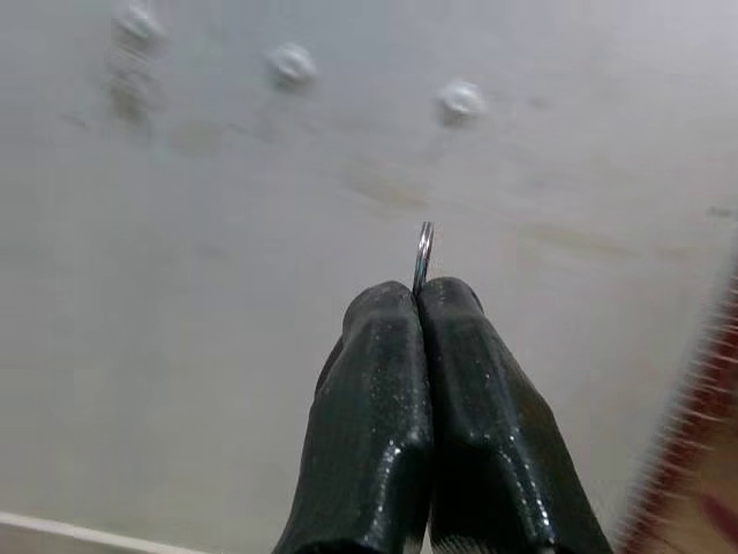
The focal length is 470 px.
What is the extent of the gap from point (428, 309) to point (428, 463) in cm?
2.9

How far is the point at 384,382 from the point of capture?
0.201ft

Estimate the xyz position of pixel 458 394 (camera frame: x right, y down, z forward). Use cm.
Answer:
(1.2, 1.6, 6.2)

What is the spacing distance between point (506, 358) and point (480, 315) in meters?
0.011

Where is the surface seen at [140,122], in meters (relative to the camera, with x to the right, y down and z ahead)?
(-0.311, -0.200, 0.634)

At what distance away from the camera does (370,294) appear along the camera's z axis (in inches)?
3.62

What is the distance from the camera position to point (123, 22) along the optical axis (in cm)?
59.8

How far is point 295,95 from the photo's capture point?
0.615 metres

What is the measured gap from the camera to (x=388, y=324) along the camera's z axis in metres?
0.072

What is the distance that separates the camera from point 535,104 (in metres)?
0.602

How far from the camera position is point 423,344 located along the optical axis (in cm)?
7.2

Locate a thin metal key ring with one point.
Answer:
[423,255]

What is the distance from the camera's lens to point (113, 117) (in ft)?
2.082

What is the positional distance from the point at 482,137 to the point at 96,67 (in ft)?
1.699

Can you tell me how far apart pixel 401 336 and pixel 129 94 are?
68.7 centimetres
